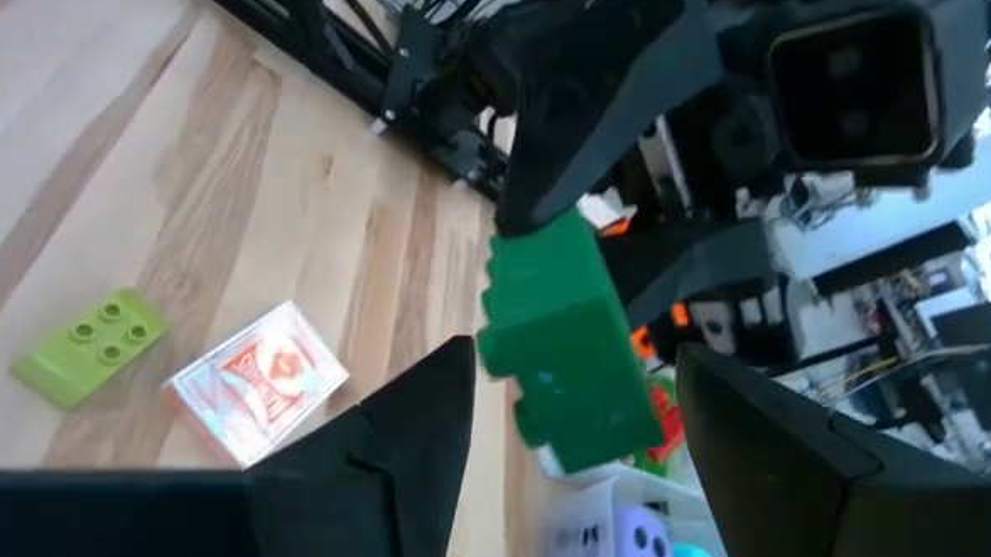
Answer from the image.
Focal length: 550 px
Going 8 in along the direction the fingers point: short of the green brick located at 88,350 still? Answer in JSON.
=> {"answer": false}
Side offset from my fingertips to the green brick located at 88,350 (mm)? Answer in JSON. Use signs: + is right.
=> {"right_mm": -228}
